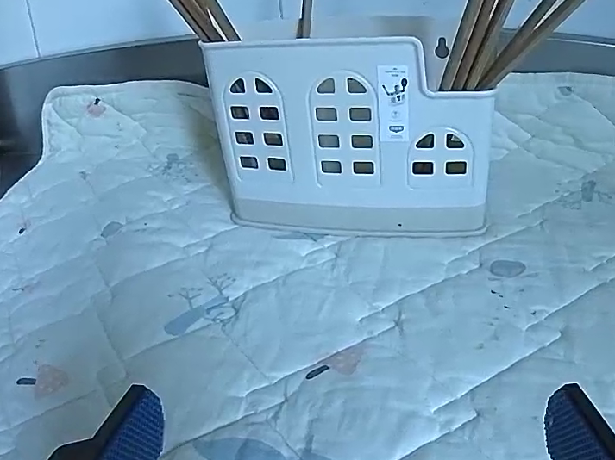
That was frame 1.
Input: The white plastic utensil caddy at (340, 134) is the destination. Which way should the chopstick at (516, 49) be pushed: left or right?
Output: left
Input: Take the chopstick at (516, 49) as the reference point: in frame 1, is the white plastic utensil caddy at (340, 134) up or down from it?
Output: down
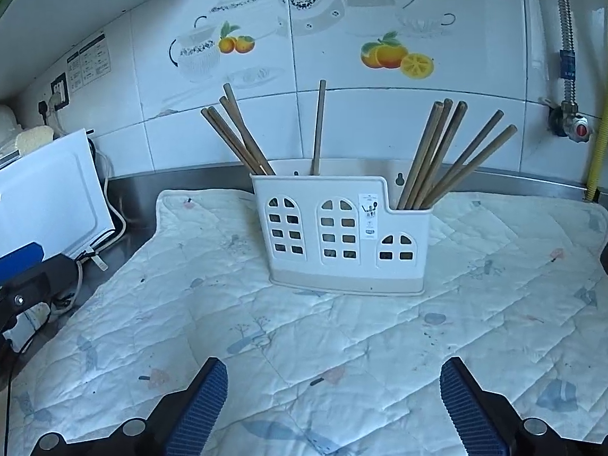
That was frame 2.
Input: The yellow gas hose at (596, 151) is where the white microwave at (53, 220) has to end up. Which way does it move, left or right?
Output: right
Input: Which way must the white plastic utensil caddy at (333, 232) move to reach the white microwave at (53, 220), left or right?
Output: left
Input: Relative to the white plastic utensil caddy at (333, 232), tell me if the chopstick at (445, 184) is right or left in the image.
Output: right
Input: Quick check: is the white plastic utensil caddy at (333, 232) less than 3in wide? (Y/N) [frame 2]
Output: N
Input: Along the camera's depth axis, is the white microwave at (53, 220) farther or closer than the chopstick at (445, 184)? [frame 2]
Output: farther
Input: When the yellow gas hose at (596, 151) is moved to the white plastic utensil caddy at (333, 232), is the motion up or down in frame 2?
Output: down
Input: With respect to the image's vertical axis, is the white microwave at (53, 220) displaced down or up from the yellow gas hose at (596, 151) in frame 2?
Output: down
